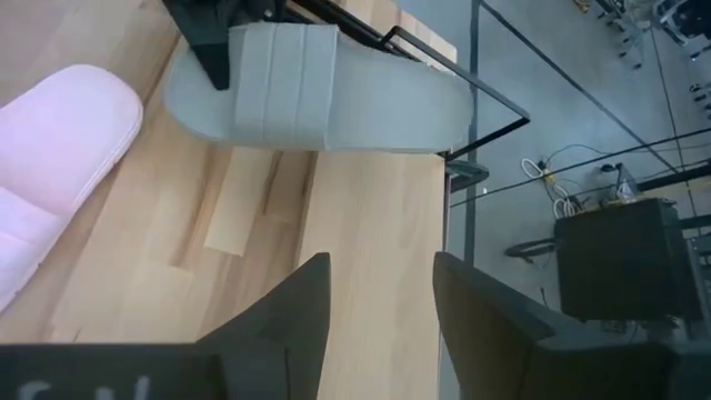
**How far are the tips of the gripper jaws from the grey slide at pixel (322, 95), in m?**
The fingertips are 0.198 meters from the grey slide at pixel (322, 95).

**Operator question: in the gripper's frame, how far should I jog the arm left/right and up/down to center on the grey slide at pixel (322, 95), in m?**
Aligning the claw with the grey slide at pixel (322, 95) in the gripper's frame takes 0.035 meters left and 0.036 meters up.

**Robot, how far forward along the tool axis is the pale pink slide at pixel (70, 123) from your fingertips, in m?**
Looks like 0.204 meters.

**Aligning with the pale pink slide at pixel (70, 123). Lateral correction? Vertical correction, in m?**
Jog 0.247 meters left and 0.013 meters up.

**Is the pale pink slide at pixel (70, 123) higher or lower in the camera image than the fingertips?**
The pale pink slide at pixel (70, 123) is higher in the camera image.

